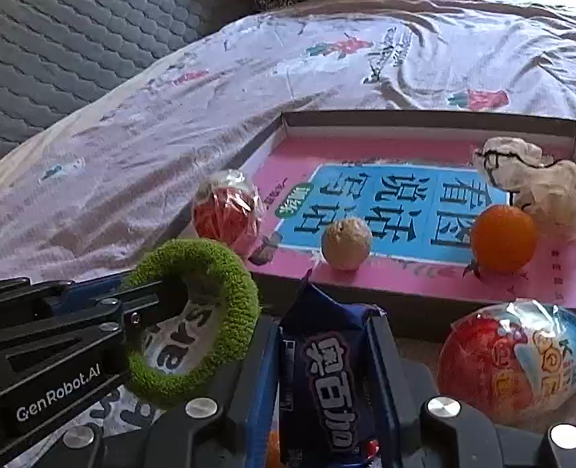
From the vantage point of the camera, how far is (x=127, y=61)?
87.7 cm

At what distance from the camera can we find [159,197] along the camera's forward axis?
1.253 ft

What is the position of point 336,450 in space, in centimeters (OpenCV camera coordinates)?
(1.2, 5.6, 9.5)

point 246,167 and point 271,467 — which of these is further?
point 246,167

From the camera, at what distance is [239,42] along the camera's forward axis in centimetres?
78.6

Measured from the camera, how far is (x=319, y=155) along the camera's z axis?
38.4cm

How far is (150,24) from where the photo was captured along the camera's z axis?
3.039ft

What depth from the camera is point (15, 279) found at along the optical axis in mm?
165

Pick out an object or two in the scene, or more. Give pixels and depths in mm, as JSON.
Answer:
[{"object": "blue snack packet", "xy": [329, 392], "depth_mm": 103}]

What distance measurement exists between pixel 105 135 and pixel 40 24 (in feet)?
1.338

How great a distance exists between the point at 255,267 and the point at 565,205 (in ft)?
0.663

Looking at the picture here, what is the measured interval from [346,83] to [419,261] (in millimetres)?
339

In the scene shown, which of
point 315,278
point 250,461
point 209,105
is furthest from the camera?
point 209,105

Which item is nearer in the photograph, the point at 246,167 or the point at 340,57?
the point at 246,167

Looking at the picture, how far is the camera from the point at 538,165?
0.655 feet

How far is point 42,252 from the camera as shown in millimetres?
360

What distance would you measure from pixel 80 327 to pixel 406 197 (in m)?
0.246

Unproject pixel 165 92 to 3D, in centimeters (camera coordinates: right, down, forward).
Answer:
(-21.1, -23.7, 64.5)
